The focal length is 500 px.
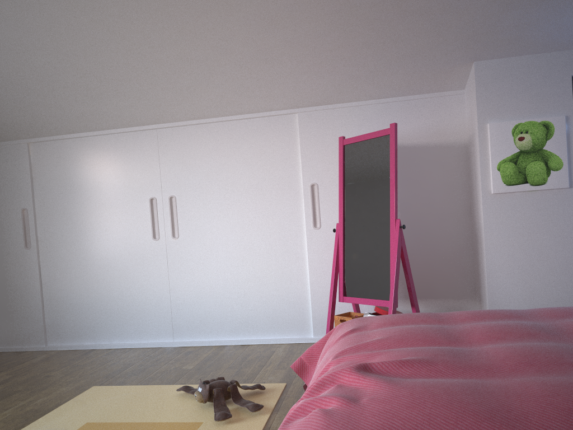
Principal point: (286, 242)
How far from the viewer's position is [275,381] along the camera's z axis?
2.89 m

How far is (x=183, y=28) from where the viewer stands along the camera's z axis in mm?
2705

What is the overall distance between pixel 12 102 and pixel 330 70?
87.2 inches

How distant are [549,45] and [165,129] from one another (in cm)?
271

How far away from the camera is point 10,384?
322 cm

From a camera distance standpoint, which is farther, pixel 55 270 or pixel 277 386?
pixel 55 270

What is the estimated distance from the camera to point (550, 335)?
5.53 feet

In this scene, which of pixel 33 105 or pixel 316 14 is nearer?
pixel 316 14

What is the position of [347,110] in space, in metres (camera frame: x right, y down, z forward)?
(0.45, -0.97, 3.63)

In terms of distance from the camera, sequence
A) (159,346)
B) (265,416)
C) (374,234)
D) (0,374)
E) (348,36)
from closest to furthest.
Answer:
(265,416) → (348,36) → (374,234) → (0,374) → (159,346)

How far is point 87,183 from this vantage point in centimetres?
404

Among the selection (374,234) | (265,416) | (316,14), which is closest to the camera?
(265,416)

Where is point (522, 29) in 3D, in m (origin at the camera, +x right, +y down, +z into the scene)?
(1.33, -1.20, 2.80)

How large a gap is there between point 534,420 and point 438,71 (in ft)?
8.77

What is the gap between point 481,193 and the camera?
3156 mm

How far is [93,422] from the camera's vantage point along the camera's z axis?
7.96 ft

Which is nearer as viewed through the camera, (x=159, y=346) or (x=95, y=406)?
(x=95, y=406)

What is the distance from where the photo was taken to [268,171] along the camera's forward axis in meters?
3.77

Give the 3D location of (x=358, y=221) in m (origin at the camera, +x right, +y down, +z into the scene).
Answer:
(0.48, -0.14, 3.29)

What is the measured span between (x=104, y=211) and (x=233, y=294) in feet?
4.13

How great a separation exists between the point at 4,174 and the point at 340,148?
2822 millimetres

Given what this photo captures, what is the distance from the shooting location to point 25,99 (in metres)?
3.42

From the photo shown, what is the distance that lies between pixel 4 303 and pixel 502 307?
12.8ft
